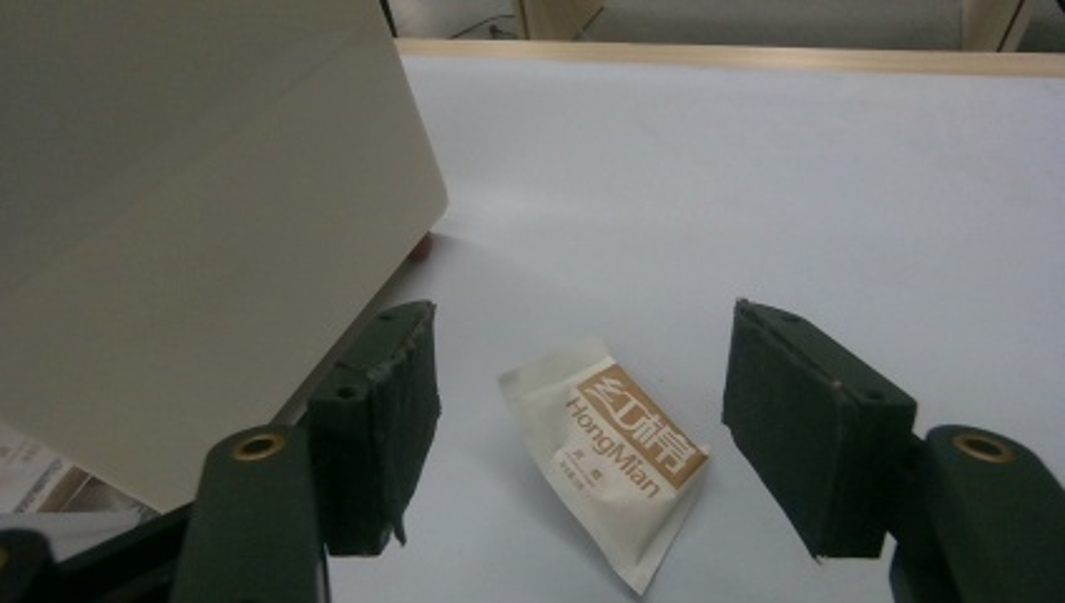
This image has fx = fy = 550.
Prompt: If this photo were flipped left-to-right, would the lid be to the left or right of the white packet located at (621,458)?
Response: right

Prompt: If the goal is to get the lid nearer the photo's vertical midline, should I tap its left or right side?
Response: left

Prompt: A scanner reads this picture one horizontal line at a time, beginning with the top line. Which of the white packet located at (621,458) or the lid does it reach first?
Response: the lid

